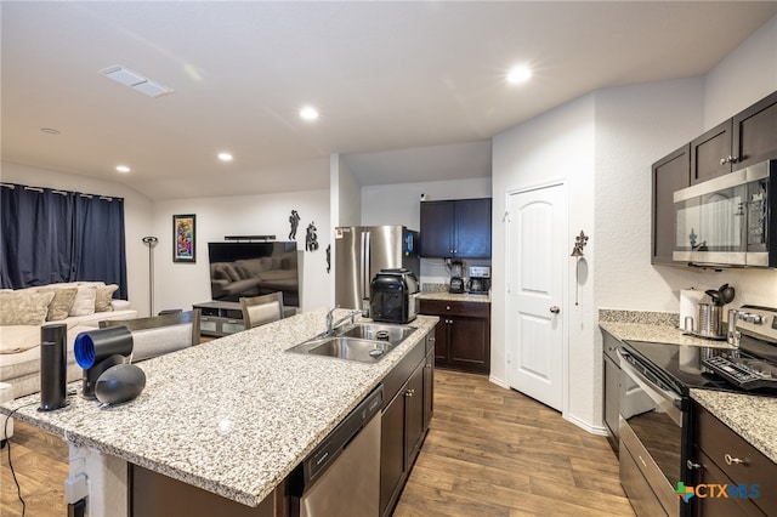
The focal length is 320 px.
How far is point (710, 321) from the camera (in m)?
2.002
